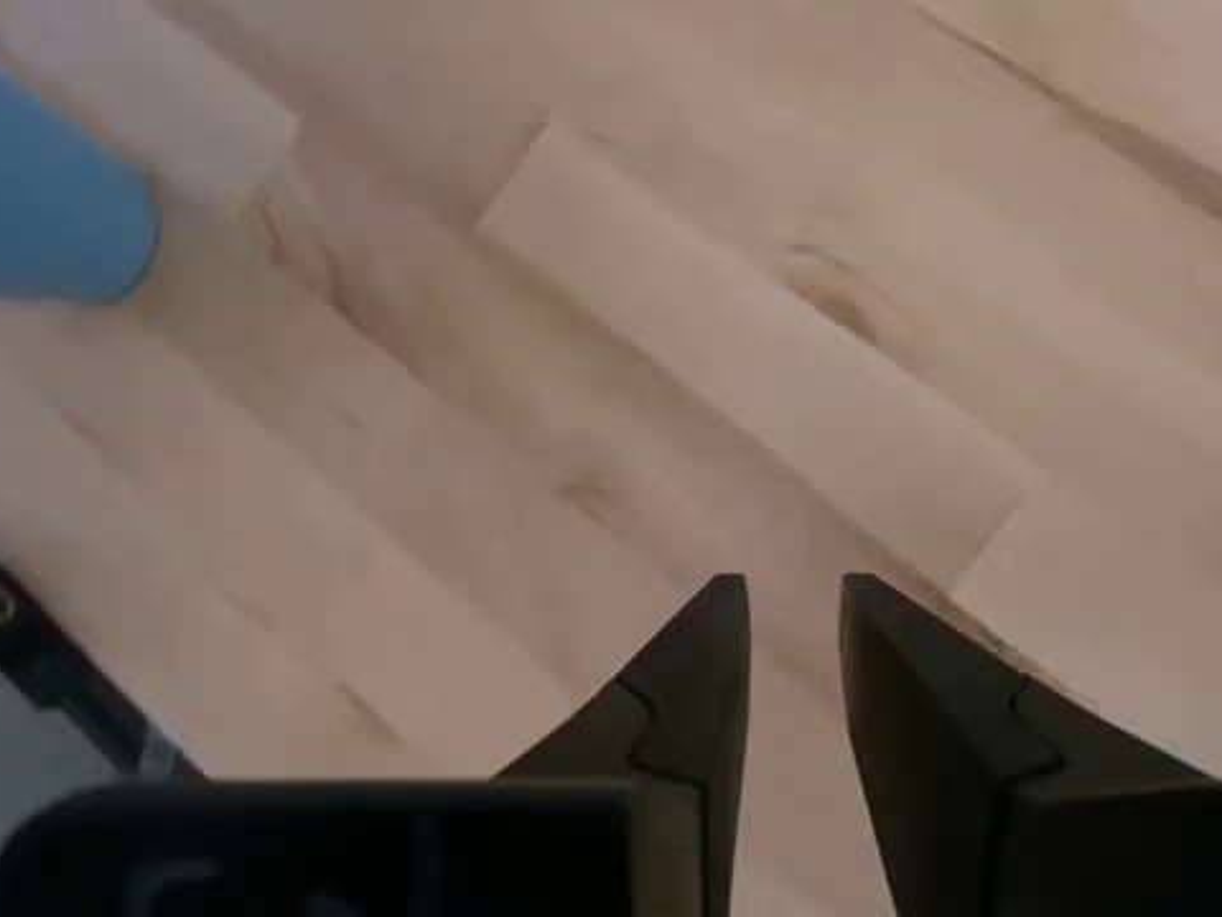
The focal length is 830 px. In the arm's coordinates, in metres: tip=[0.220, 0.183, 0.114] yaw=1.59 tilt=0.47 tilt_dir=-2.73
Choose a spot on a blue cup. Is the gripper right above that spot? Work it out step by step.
Blue cup: pixel (34, 202)
Where the gripper would land: (853, 561)
Gap right in the image ≈ -0.243 m
Gap up in the image ≈ 0.108 m
Image right, in the arm's axes = (cos(yaw), sin(yaw)) = (cos(1.59), sin(1.59)) = (-0.019, 1.000)
Image up, in the arm's axes = (-sin(yaw), cos(yaw)) = (-1.000, -0.019)
Move = gap right × image right + gap up × image up = -0.243 × (-0.019, 1.000) + 0.108 × (-1.000, -0.019) = (-0.103, -0.245) m
Goal = tip + move = (0.220, 0.183) + (-0.103, -0.245) = (0.117, -0.062) m
Distance to move = √((-0.103)² + (-0.245)²) = 0.266 m
Lined up (within 0.02 m)? 0.266 ≥ 0.02, so no
